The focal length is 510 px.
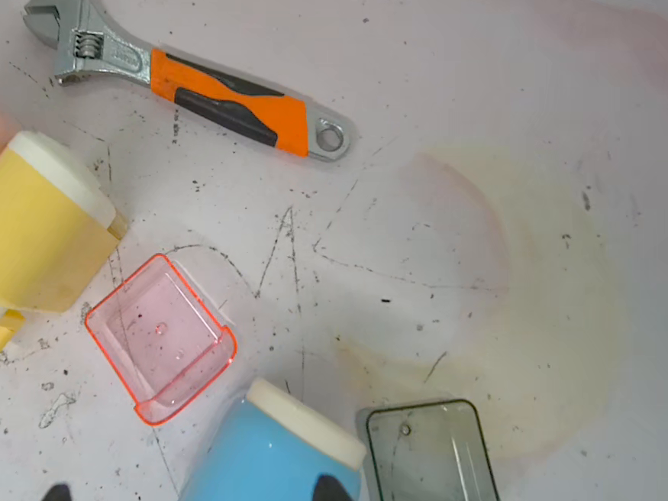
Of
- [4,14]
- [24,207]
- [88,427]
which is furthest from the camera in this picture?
[4,14]

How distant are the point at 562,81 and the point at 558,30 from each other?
30 millimetres

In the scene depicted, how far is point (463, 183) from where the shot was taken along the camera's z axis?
12.17 inches

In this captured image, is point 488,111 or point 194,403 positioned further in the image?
point 488,111

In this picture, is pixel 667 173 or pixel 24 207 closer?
pixel 24 207

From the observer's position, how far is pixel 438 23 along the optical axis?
0.323 meters

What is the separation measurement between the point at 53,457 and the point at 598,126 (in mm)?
335

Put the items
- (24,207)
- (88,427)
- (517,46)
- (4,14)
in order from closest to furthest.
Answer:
(24,207)
(88,427)
(4,14)
(517,46)

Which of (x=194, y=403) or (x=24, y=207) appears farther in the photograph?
(x=194, y=403)

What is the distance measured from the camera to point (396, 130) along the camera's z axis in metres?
0.306

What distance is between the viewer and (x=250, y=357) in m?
0.269

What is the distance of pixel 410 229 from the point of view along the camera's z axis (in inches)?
11.76

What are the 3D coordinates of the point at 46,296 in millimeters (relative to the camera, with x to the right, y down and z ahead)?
(-128, 20, 207)

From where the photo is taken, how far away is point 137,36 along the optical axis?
0.283 m

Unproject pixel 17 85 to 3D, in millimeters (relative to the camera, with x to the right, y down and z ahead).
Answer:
(-186, -91, 263)

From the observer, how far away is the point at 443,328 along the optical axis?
0.294 metres

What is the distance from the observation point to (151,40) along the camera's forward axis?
0.285 metres

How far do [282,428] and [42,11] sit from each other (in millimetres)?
252

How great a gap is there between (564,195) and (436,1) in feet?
0.408

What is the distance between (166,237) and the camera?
10.60 inches

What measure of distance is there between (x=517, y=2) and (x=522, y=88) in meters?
0.050

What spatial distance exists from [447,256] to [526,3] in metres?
0.150

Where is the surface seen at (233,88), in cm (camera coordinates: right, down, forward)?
(-5.5, -8.3, 27.5)
